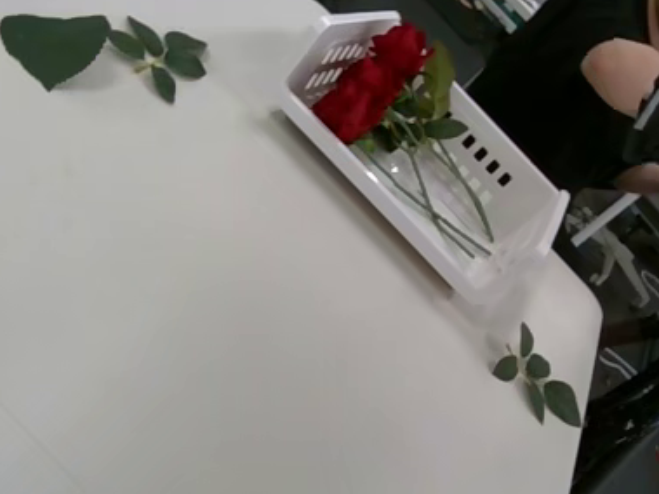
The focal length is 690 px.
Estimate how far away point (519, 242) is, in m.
0.884
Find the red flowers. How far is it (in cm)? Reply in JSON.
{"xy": [366, 84], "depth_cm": 82.7}
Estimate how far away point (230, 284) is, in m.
0.566
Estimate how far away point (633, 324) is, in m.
1.237
